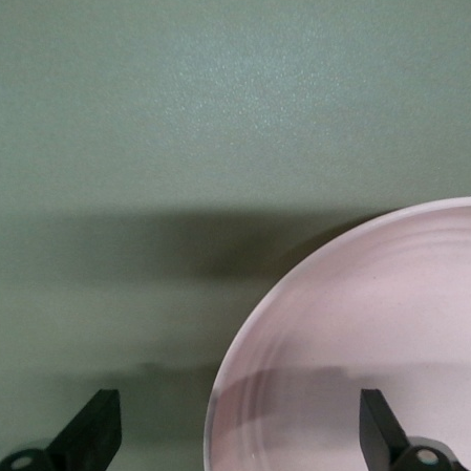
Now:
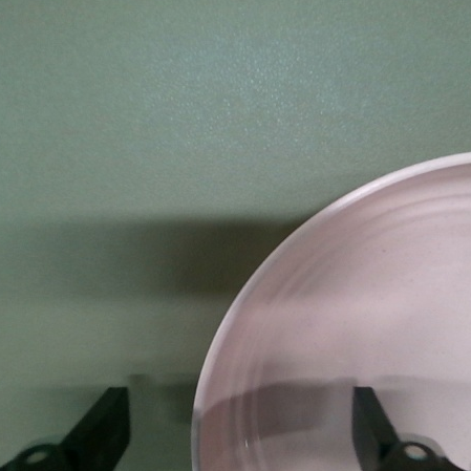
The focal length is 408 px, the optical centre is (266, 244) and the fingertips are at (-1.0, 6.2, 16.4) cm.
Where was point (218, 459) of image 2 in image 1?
[227, 435]
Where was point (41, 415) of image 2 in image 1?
[45, 402]
